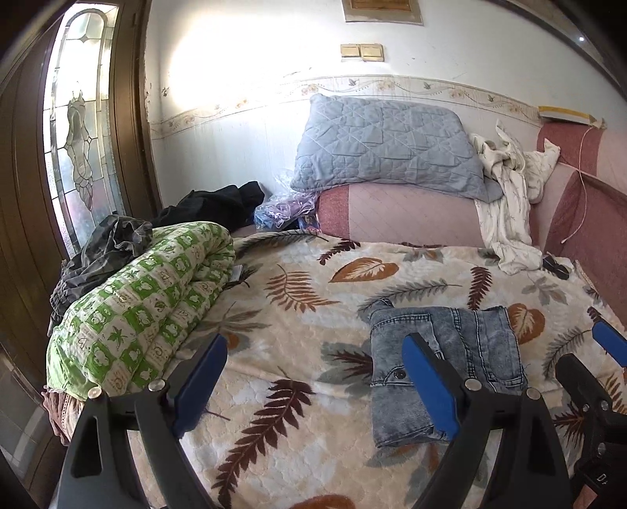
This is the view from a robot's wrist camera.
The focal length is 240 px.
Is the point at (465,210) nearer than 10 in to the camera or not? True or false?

false

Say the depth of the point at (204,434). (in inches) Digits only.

8.9

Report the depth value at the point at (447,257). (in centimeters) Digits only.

59.2

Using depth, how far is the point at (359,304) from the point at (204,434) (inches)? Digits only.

14.0

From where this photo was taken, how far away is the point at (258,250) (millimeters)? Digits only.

644

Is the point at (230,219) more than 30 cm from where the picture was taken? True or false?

true

